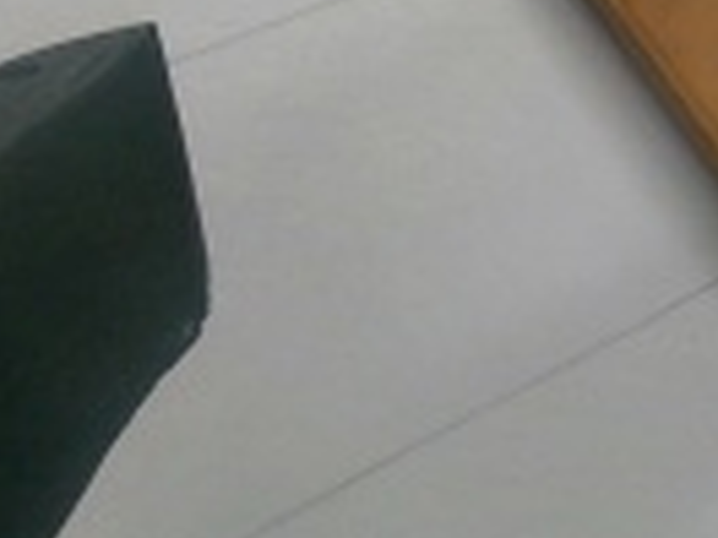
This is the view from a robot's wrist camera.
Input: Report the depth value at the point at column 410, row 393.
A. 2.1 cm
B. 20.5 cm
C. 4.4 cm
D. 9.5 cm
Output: B
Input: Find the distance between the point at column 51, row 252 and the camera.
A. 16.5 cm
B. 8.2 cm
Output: B
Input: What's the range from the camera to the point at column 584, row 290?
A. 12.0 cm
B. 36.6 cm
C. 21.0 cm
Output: C
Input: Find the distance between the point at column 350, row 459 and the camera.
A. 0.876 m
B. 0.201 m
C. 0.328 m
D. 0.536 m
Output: B
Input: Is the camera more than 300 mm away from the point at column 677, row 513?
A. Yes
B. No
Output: B
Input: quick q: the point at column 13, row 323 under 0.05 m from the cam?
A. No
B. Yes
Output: A
